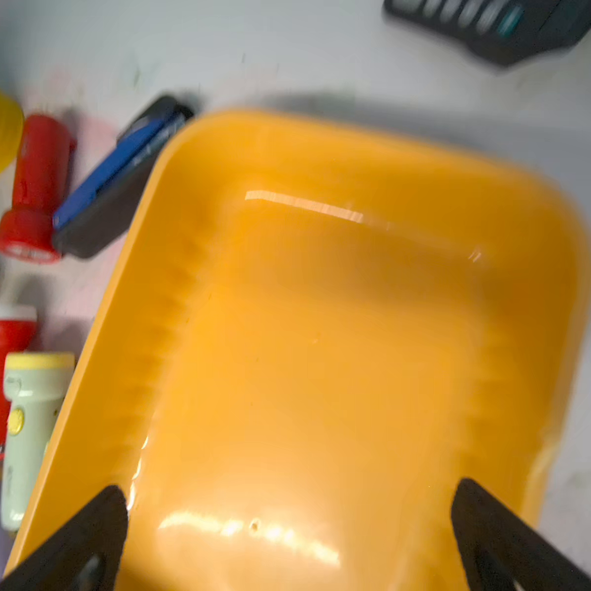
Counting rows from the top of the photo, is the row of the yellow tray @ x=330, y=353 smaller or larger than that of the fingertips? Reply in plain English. The row number is smaller for the yellow tray @ x=330, y=353.
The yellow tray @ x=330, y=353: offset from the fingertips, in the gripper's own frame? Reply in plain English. The hand-frame displacement from the fingertips to the yellow tray @ x=330, y=353 is 0.035 m right, 0.052 m down and 0.143 m forward.
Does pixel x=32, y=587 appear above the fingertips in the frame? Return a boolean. False.
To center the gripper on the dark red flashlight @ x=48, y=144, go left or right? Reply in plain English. With respect to the fingers, the dark red flashlight @ x=48, y=144 is located on the left.
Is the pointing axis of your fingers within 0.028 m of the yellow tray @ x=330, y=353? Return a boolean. false
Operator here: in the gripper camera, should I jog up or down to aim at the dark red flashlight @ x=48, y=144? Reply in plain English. For pointing at the dark red flashlight @ x=48, y=144, the required shift in the wrist image is up.
